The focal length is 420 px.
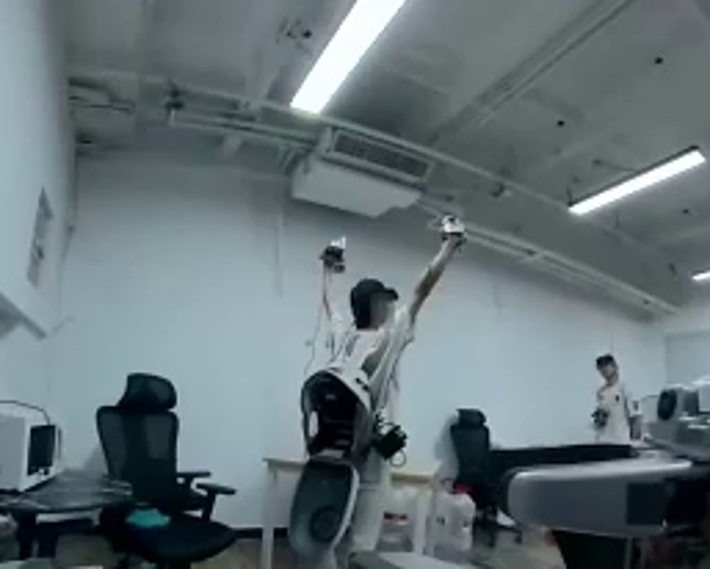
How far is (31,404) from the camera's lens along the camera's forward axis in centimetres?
201.1

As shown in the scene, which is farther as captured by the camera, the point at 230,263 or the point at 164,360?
the point at 230,263

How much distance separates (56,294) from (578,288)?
5.811 meters

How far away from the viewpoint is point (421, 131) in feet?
12.177

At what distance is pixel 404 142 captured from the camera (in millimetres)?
3131

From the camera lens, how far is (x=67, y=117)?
2.287 meters

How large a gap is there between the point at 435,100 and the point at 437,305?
1.805m

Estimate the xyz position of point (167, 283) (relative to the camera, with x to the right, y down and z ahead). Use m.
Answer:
(-1.378, -0.041, 2.922)

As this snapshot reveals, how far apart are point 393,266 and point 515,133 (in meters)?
1.644

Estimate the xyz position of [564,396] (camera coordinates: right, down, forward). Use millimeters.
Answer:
(2491, 1198, 4893)

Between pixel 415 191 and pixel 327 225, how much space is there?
0.793 meters

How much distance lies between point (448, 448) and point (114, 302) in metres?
3.195

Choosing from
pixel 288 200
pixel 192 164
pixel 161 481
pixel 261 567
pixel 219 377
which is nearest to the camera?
pixel 161 481

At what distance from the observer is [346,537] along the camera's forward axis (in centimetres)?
172.4

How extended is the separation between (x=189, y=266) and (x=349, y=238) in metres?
1.466

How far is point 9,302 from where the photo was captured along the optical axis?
1470 mm

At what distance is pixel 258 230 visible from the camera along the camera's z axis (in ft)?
11.236

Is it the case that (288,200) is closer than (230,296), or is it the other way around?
(230,296)

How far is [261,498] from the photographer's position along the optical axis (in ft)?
9.298

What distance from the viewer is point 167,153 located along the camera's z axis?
320.9cm

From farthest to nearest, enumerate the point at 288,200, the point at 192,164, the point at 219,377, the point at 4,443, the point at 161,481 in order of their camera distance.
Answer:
the point at 288,200 → the point at 192,164 → the point at 219,377 → the point at 161,481 → the point at 4,443

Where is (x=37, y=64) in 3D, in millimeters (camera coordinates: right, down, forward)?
(-1331, -1094, 1469)
